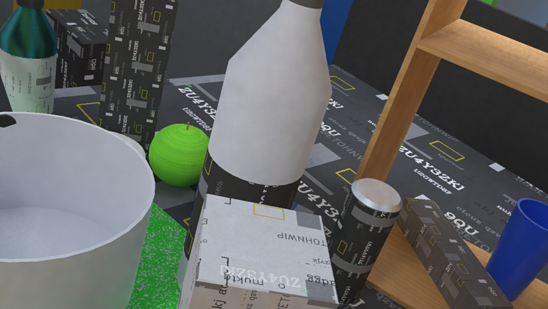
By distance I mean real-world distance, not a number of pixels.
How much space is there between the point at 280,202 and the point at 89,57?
145.7cm

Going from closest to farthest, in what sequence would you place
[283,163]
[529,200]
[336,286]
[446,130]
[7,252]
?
[283,163], [7,252], [336,286], [529,200], [446,130]

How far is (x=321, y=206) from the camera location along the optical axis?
2.315ft

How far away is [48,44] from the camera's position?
62.5 centimetres

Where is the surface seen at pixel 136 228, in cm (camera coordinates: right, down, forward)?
(-10.8, 5.8, 40.7)

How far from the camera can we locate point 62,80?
1.833 metres

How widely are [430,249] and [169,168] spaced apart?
0.329m

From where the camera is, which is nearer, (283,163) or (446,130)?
(283,163)

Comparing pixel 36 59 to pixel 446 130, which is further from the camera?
pixel 446 130

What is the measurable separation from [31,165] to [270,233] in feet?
1.134

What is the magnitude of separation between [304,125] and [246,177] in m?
0.064

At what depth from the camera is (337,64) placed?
122.2cm

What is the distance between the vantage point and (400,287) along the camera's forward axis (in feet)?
1.960

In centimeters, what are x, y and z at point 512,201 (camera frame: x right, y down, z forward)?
(40.0, 7.8, 87.3)

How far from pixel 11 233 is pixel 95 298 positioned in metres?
0.162

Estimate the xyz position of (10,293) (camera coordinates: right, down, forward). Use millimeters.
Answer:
(-180, 95, 356)

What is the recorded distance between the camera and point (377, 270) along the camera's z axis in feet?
2.008

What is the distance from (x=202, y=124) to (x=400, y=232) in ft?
1.106

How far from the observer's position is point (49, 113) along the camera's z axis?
0.681 m

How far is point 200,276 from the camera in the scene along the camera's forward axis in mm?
237

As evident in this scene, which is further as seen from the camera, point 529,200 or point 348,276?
point 529,200

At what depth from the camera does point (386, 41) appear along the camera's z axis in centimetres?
111.7

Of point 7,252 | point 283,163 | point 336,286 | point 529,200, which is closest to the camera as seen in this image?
point 283,163
